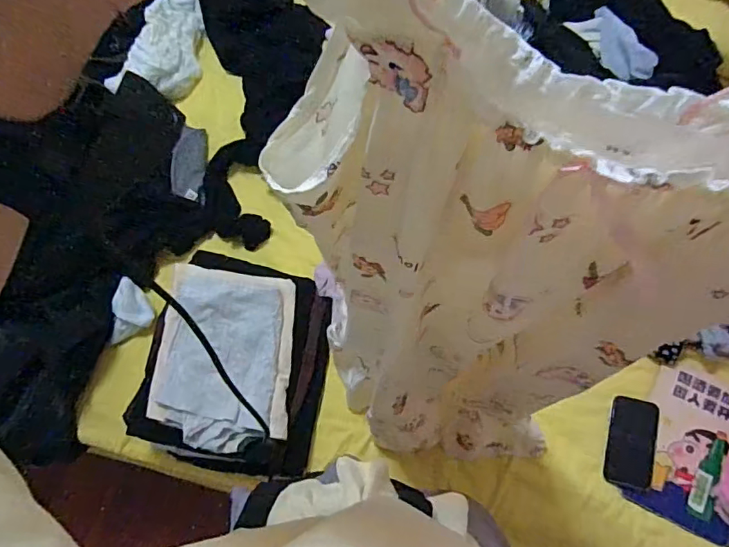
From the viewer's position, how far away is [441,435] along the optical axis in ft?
2.858

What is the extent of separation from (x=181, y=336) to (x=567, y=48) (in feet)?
2.943

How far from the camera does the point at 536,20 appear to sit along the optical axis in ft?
3.419

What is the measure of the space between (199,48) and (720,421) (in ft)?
4.416

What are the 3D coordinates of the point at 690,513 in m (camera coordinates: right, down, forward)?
(0.548, 0.403, 0.870)

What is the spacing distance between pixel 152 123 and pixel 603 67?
2.827 ft

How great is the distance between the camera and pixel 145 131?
39.55 inches

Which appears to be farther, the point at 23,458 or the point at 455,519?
the point at 23,458

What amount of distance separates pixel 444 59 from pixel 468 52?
3.7cm

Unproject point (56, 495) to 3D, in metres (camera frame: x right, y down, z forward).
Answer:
(-0.560, 0.405, 0.942)

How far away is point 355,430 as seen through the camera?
910mm

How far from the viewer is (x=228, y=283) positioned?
90.2 centimetres

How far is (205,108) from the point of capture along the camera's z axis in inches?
47.84

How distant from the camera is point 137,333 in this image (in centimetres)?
96.3

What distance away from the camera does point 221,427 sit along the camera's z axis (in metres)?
0.830

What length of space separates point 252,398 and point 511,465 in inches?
17.95

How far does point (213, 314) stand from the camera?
34.62 inches

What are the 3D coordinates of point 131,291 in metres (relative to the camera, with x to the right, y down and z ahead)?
(-0.438, 0.033, 0.974)

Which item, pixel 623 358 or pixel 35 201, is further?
pixel 35 201

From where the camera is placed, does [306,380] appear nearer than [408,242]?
No

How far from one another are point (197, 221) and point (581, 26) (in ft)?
2.784

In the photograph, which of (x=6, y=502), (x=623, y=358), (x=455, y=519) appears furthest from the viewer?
(x=455, y=519)

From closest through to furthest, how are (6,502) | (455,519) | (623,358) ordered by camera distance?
1. (6,502)
2. (623,358)
3. (455,519)
